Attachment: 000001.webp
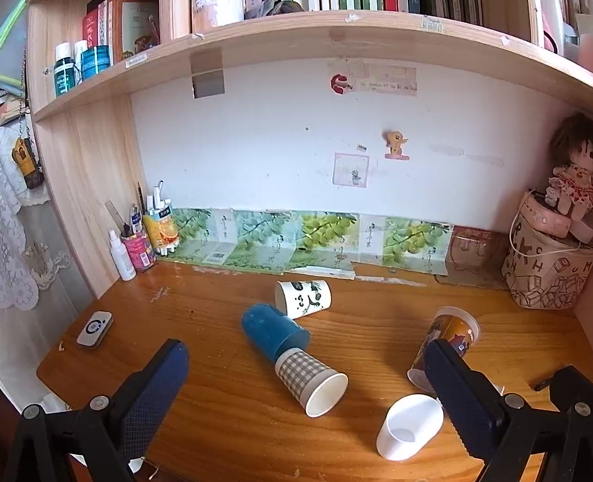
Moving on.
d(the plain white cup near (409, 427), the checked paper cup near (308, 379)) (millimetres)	136
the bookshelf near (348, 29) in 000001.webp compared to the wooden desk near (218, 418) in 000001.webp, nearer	bookshelf
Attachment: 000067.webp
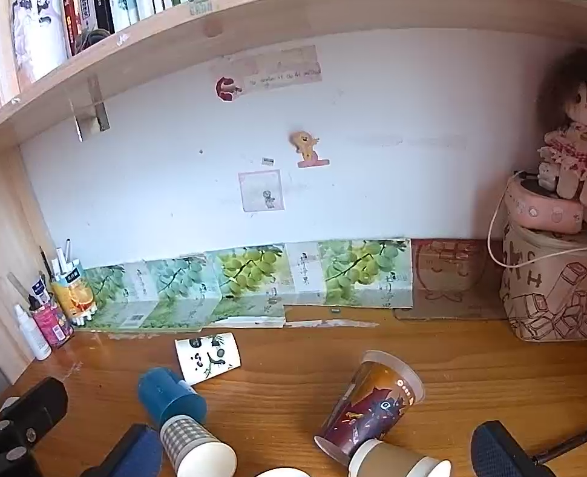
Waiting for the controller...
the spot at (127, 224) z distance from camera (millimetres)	700
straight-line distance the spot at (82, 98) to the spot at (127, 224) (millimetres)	307
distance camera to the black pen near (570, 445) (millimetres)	277
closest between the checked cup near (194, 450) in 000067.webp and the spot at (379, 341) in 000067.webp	checked cup near (194, 450) in 000067.webp
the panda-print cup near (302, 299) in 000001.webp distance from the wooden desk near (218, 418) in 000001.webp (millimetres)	233
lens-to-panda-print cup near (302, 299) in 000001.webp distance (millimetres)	462
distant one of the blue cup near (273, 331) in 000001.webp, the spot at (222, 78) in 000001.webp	spot at (222, 78) in 000001.webp
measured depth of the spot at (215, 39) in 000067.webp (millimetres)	362
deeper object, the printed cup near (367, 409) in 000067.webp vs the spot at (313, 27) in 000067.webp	spot at (313, 27) in 000067.webp
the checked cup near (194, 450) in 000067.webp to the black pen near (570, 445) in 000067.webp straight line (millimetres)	410
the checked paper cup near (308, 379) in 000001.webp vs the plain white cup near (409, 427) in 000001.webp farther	checked paper cup
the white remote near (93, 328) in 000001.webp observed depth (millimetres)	450
